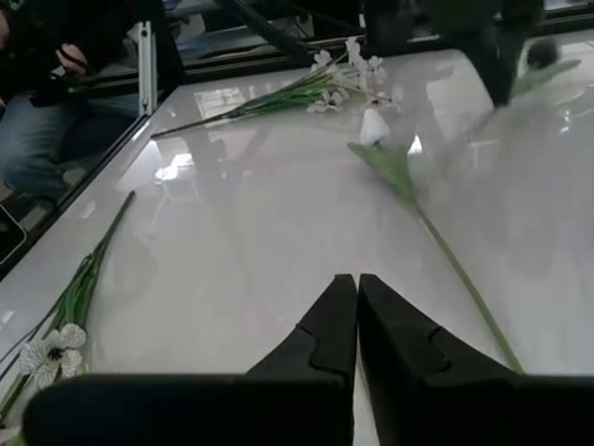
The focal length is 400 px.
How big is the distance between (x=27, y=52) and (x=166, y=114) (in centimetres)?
31.6

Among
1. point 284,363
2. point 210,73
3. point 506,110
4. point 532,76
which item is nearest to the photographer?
point 284,363

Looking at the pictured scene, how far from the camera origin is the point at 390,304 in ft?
0.27

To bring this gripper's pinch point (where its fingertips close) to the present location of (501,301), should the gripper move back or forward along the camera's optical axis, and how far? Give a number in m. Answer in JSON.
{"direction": "forward", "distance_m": 0.134}

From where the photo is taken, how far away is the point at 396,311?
80 mm

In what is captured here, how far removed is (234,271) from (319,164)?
6.26 inches

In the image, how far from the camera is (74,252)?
1.228 ft

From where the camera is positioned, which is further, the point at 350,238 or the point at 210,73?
the point at 210,73

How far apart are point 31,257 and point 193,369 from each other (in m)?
0.23

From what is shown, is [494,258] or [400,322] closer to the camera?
[400,322]

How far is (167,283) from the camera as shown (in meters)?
0.32

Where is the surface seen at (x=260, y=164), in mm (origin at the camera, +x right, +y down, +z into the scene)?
(-39, -64, 437)

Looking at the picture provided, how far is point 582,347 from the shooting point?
8.23 inches

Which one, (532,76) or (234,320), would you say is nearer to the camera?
(234,320)

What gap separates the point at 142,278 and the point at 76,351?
9.5 cm

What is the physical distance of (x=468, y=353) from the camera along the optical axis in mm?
63

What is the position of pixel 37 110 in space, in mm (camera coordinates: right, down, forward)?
(-889, -385, 1415)

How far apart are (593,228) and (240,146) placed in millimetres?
359

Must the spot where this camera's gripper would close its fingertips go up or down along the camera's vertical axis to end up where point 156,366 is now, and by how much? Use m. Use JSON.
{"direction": "down", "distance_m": 0.072}

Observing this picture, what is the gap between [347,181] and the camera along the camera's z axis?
38.0cm

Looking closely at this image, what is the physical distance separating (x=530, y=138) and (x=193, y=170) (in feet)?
1.16

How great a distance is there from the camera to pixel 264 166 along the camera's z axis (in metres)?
0.43

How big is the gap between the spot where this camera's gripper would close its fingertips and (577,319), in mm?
191

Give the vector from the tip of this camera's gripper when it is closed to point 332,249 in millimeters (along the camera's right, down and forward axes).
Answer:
(11, 2, 202)

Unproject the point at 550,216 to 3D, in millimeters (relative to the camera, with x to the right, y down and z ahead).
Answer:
(193, -5, 293)

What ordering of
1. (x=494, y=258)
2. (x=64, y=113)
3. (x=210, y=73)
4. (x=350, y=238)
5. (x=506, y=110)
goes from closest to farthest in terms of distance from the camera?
(x=494, y=258) → (x=350, y=238) → (x=506, y=110) → (x=210, y=73) → (x=64, y=113)

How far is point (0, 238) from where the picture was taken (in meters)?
0.37
